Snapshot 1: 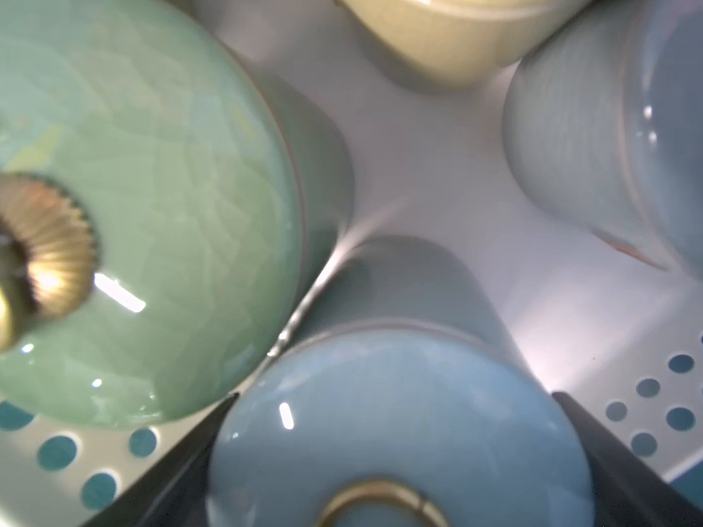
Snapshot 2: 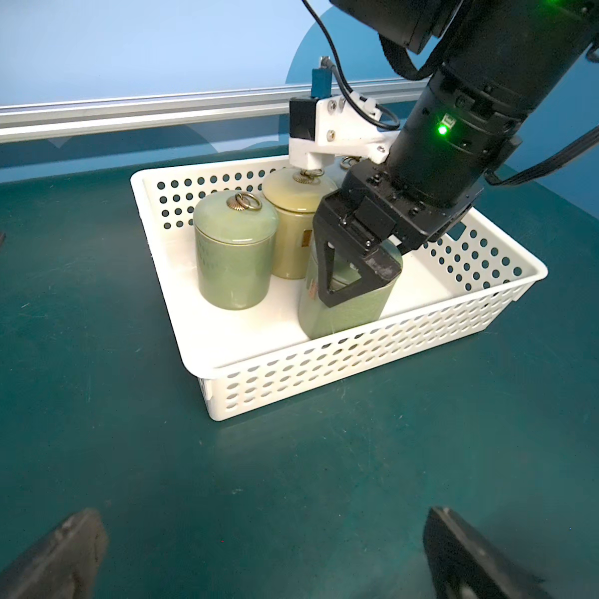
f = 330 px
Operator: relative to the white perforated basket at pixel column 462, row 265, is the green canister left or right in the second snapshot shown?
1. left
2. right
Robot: 1
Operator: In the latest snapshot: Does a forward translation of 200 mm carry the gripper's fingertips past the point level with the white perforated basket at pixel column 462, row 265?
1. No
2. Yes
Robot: 1
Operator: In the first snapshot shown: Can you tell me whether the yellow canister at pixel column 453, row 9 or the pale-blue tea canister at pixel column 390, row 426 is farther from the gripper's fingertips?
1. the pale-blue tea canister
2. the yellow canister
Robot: 2
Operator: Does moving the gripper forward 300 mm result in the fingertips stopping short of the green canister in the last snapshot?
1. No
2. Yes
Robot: 1
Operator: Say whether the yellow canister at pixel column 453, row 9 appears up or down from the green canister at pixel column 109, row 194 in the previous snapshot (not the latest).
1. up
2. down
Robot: 1
